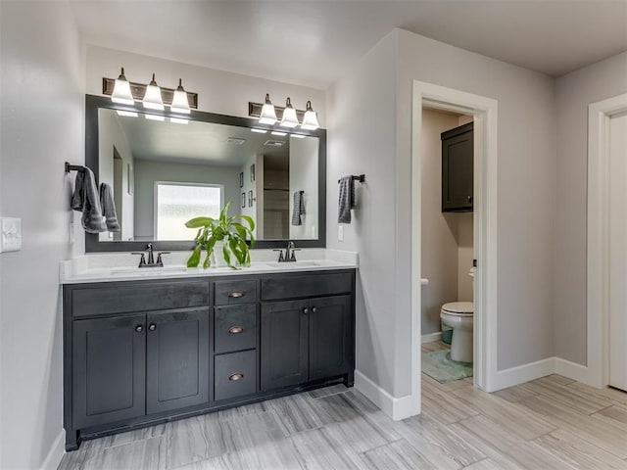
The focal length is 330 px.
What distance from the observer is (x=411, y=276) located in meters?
2.16

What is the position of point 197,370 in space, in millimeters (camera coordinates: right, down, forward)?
(-731, 854, 2092)

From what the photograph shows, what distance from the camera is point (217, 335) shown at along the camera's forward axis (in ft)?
7.04

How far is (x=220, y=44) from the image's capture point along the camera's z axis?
2264 millimetres

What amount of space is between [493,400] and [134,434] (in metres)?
2.35

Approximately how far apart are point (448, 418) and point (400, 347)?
0.54 m

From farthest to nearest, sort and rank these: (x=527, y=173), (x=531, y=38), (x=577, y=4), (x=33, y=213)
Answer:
(x=527, y=173) > (x=531, y=38) > (x=577, y=4) > (x=33, y=213)

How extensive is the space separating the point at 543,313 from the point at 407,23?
2471mm

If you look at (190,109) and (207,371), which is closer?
(207,371)

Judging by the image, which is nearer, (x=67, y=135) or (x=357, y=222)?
(x=67, y=135)

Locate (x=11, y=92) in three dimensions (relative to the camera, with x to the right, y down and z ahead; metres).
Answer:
(-1.08, -0.51, 1.19)

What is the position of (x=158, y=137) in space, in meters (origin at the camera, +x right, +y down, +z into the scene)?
(-1.17, -0.74, 2.51)

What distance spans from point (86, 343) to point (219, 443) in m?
0.93

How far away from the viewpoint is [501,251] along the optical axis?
2.52 m

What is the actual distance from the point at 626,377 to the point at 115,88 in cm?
416

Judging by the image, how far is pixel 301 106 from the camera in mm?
2914

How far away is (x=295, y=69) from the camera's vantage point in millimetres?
2604

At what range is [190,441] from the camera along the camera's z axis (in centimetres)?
189

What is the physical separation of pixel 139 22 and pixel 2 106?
124 cm

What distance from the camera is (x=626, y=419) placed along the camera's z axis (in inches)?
82.2

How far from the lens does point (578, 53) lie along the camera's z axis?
7.87 ft

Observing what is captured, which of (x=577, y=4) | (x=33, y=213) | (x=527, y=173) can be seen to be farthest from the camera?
(x=527, y=173)

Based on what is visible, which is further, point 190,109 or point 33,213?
point 190,109
